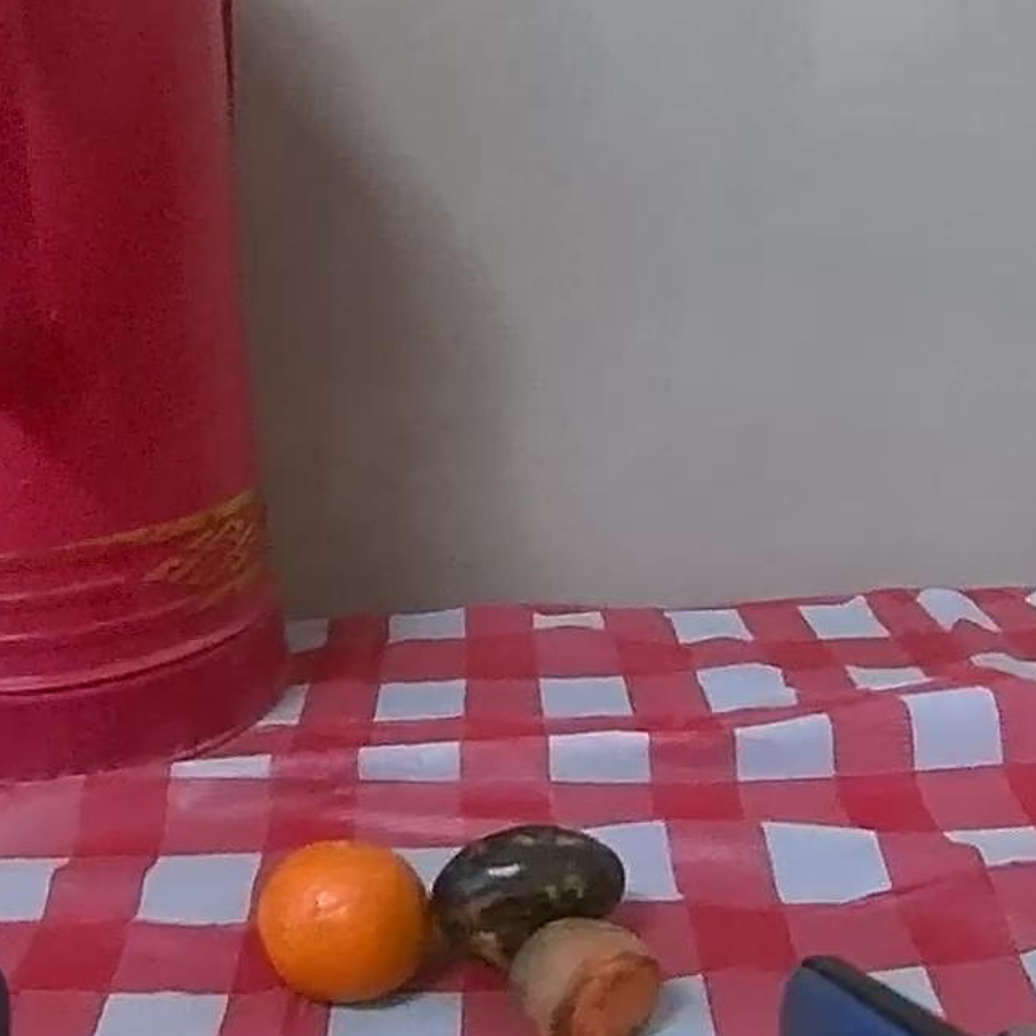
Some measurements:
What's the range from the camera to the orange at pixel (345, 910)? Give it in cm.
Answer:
26.6cm
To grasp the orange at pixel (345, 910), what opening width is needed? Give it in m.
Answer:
0.040m
